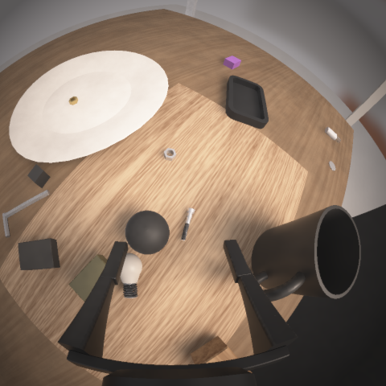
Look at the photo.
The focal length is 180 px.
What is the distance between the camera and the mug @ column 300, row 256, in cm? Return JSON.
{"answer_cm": 11.3}
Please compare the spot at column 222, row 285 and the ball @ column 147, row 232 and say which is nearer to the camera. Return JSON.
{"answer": "ball @ column 147, row 232"}
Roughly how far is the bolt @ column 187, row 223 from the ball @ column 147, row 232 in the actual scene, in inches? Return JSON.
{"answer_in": 2.1}
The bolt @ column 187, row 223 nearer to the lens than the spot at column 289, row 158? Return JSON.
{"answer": true}
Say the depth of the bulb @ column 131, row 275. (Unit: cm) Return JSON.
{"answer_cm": 13.7}
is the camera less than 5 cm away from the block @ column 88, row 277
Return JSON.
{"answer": false}
